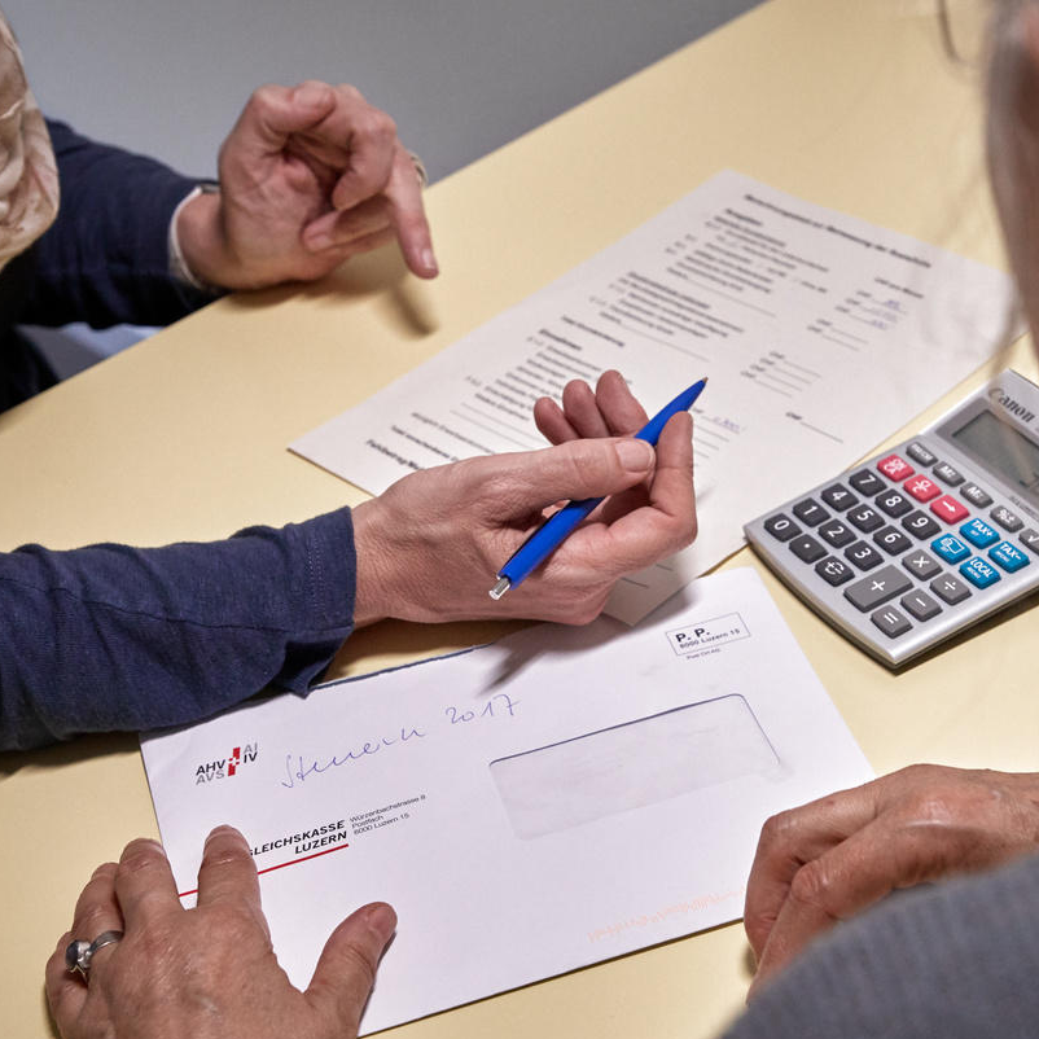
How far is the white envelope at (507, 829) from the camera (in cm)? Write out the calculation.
Endpoints: (182, 898), (833, 701)
Real size ≈ 32.3 cm
Size in the image = √((833 − 182)² + (898 − 701)²) = 680 px
Focal length ≈ 1270 px
Distance from the camera = focal length × real size ÷ size in the image = 1270 × 32.3 ÷ 680 = 60.3 cm
